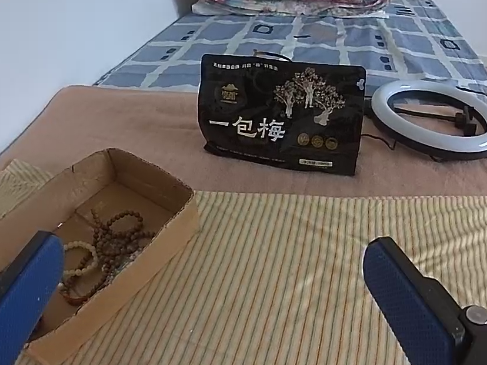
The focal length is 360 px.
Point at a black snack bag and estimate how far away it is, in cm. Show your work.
Location: (287, 114)
Endpoints: (198, 105), (362, 121)
Size in the image = sqrt((362 - 198)^2 + (121 - 105)^2) = 165 px
Actual size: about 23.4 cm
Depth = focal length * actual size / size in the image = 360 * 23.4 / 165 = 51.1 cm
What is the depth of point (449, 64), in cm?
77.8
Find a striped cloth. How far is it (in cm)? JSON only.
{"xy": [254, 361], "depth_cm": 28.3}
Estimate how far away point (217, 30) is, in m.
1.10
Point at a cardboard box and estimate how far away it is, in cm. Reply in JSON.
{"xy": [114, 181], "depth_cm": 50.8}
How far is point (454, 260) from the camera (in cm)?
32.5
